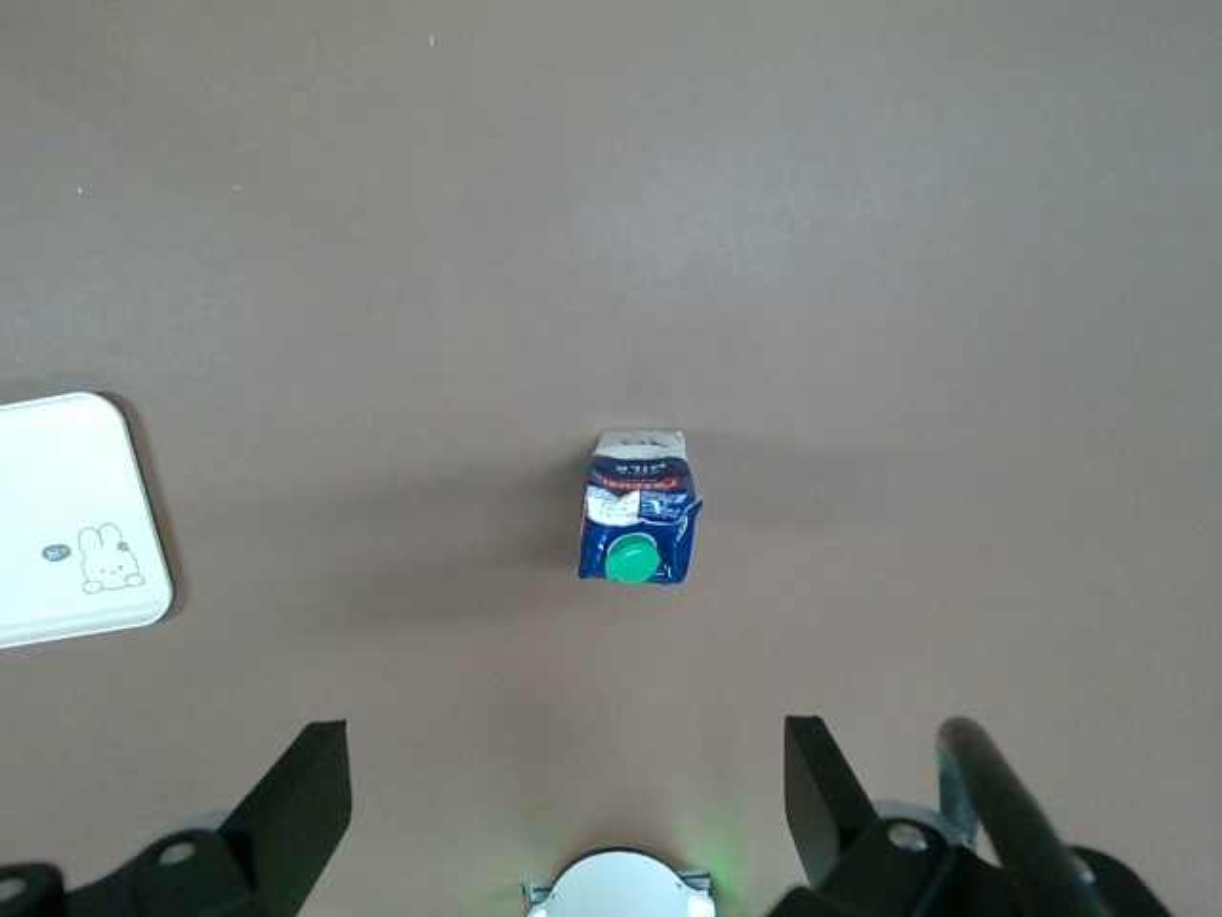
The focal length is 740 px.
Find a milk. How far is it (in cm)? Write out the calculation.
Location: (640, 516)
Endpoints: (583, 503), (699, 509)
Size in the image = √((699 − 583)² + (509 − 503)²) = 116 px
Physical size ≈ 7.4 cm
Distance from the camera = focal length × physical size / size in the image = 740 × 7.4 / 116 = 47.2 cm
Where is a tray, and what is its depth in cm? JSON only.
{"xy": [75, 516], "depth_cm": 66.9}
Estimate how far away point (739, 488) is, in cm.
65.8
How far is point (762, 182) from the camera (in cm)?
61.0
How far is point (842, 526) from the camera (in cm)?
66.3
